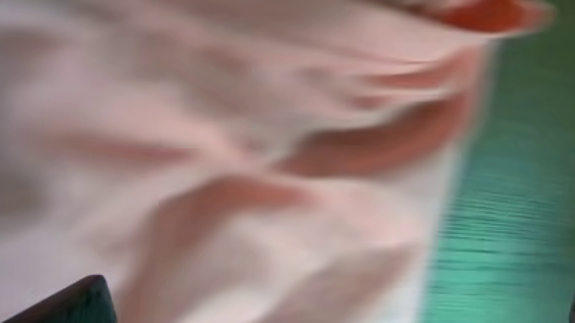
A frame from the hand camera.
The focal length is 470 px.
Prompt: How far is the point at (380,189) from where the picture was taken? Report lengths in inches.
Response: Around 5.7 in

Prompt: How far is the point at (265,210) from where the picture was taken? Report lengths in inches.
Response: Around 5.5 in

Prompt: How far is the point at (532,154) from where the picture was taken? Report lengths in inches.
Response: Around 9.2 in

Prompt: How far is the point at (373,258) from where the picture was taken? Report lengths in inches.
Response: Around 6.4 in

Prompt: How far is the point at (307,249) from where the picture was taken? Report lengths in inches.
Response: Around 6.0 in

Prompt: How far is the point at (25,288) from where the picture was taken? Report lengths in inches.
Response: Around 5.1 in

